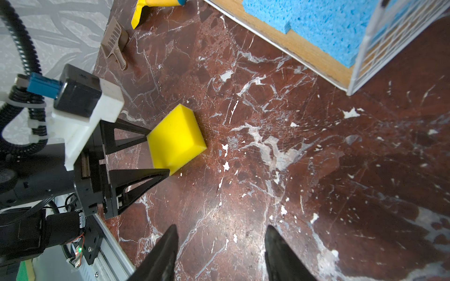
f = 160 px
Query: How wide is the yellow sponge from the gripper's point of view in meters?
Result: 0.090
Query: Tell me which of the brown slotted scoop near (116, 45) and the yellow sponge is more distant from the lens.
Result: brown slotted scoop
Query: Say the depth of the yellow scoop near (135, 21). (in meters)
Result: 0.394
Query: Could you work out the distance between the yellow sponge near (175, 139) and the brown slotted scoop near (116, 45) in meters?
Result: 0.357
